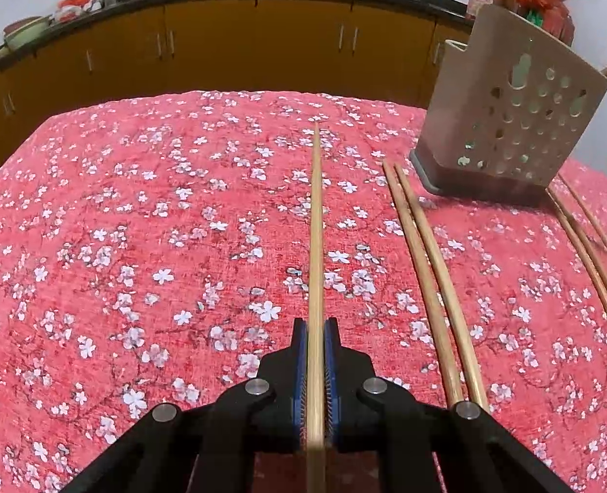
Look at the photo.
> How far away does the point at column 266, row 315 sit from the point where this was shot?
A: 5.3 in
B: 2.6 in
A: 5.3 in
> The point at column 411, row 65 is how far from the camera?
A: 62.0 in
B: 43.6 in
B: 43.6 in
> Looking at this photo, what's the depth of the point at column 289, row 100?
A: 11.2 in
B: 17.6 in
A: 11.2 in
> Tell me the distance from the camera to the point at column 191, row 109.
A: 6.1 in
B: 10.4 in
B: 10.4 in
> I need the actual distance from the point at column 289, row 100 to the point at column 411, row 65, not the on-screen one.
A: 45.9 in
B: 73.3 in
A: 45.9 in
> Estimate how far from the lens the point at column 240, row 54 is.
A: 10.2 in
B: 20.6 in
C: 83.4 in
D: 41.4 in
D: 41.4 in
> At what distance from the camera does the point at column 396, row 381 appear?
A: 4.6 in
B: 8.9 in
A: 4.6 in
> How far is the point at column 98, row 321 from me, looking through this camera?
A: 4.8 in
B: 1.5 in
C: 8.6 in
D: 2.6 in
A: 4.8 in
